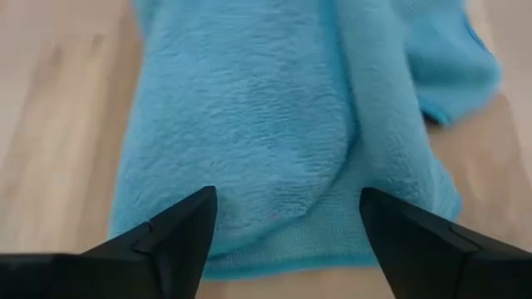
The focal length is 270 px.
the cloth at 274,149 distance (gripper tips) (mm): 24
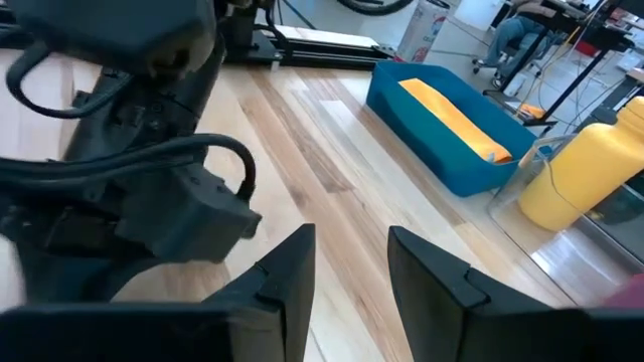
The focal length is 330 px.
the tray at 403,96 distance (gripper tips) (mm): 409
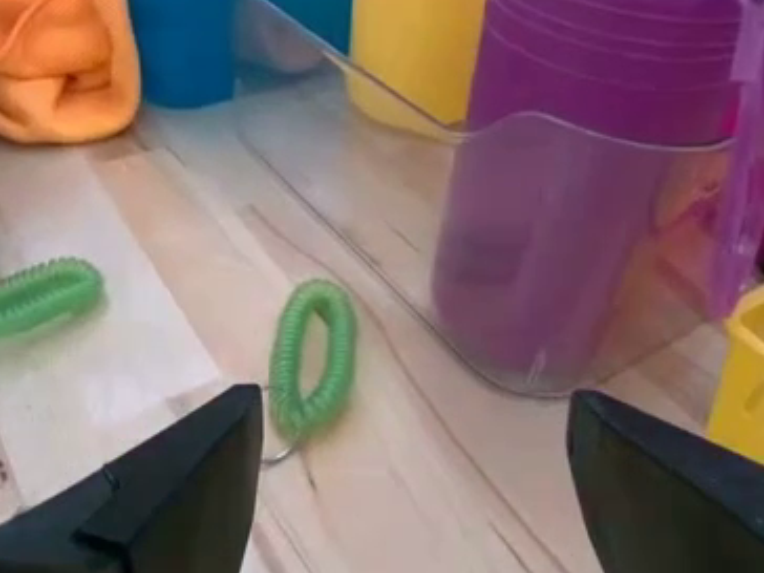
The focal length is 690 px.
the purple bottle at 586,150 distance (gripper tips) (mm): 88
